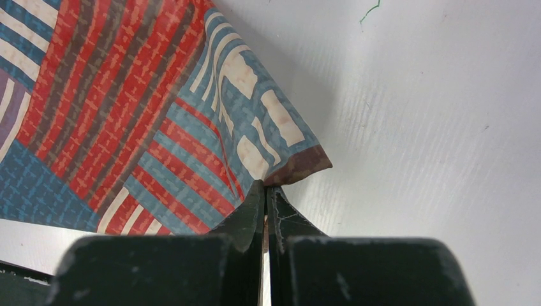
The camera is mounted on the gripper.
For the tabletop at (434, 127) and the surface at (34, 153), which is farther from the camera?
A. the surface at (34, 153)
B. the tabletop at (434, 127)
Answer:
A.
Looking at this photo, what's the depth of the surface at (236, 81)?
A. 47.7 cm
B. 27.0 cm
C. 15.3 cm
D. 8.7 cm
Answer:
C.
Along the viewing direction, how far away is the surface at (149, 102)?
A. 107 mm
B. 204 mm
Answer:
B.
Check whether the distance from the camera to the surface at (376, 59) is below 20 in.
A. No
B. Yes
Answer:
B.
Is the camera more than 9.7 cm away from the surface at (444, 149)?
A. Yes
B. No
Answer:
A.
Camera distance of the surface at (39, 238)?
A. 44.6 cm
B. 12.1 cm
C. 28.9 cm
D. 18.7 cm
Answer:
C.
